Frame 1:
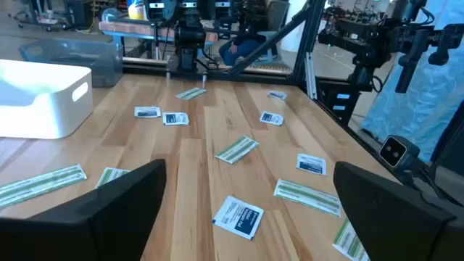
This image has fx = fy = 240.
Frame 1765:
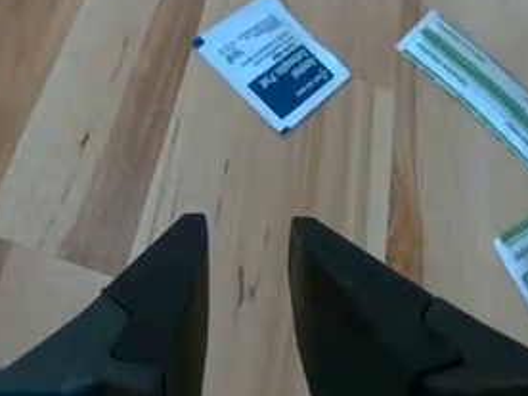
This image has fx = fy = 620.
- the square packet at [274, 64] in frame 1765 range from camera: 9.7 inches.
